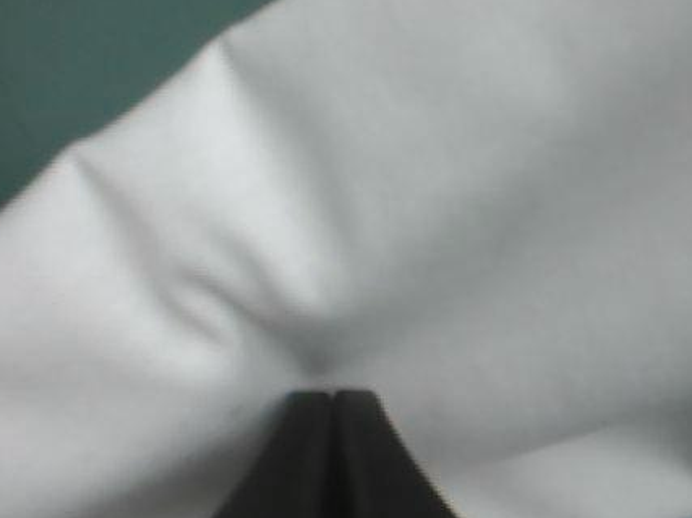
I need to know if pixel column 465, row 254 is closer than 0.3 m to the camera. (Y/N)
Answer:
Y
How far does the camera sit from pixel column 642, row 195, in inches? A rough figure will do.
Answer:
About 5 in from the camera.
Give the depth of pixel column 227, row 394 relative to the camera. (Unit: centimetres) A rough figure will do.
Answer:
Roughly 12 cm from the viewpoint.
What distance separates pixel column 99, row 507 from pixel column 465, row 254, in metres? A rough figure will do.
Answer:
The distance is about 0.07 m.
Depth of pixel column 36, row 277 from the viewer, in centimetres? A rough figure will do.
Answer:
Approximately 12 cm.
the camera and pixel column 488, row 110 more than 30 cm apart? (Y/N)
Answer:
N
